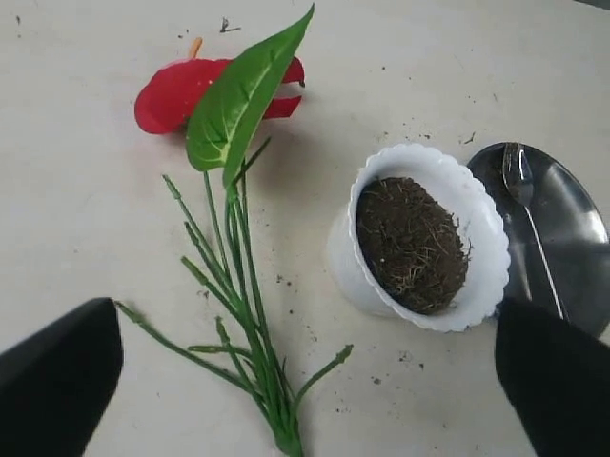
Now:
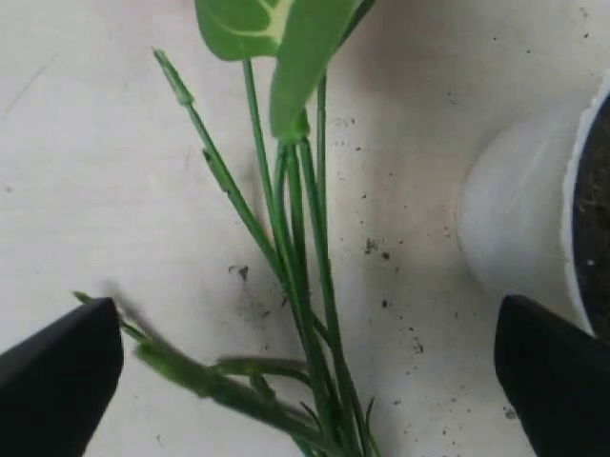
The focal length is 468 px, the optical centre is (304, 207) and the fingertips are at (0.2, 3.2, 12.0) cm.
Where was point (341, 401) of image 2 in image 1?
[269, 363]
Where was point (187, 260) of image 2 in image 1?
[173, 287]
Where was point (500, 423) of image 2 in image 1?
[371, 387]
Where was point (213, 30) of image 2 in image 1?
[194, 159]
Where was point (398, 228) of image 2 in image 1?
[294, 268]
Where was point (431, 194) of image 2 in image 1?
[311, 248]
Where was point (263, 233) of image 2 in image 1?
[217, 267]
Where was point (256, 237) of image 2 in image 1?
[213, 272]
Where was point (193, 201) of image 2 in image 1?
[177, 255]
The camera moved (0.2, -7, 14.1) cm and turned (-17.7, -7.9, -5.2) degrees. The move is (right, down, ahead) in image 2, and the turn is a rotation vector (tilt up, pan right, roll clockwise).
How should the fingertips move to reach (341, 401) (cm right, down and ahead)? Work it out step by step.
In image 1: (269, 363)
Lens distortion: small
With the camera's turn undone = (269, 363) rotated by (17.7, 7.9, 5.2) degrees = (327, 212)
Disparity in y = 212 - 401 = -189 px
Pixels from centre = 212 - 207 = 5 px
Depth = (focal length * move down - pixels from centre * move ahead) / disparity = (468 * (-7) - 5 * 14.1) / (-189) = (-3276 - 70.5) / (-189) = -3346.5 / (-189) = 17.7 cm
Right of the camera = (x - centre x) * depth / focal length = (341 - 304) * 17.7 / 468 = 1.4 cm
Down from the camera = (y - centre y) * depth / focal length = (401 - 207) * 17.7 / 468 = 7.3 cm
Offset = (right, down, depth) - fingertips = (1.4, 7.3, 17.7) - (0.2, 3.2, 12.0) = (1.2, 4.1, 5.7) cm
Between the fingers? no
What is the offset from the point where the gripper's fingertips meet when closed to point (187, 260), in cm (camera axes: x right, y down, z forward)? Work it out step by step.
In image 1: (173, 287)
Lens distortion: small
With the camera's turn undone = (173, 287) rotated by (17.7, 7.9, 5.2) degrees = (241, 132)
Disparity in y = 132 - 260 = -128 px
Pixels from centre = 132 - 207 = -75 px
Depth = (focal length * move down - pixels from centre * move ahead) / disparity = (468 * (-7) - (-75) * 14.1) / (-128) = (-3276 - (-1057.5)) / (-128) = -2218.5 / (-128) = 17.3 cm
Right of the camera = (x - centre x) * depth / focal length = (187 - 304) * 17.3 / 468 = -4.3 cm
Down from the camera = (y - centre y) * depth / focal length = (260 - 207) * 17.3 / 468 = 2.0 cm
Offset = (right, down, depth) - fingertips = (-4.3, 2.0, 17.3) - (0.2, 3.2, 12.0) = (-4.5, -1.2, 5.3) cm
Between the fingers? no
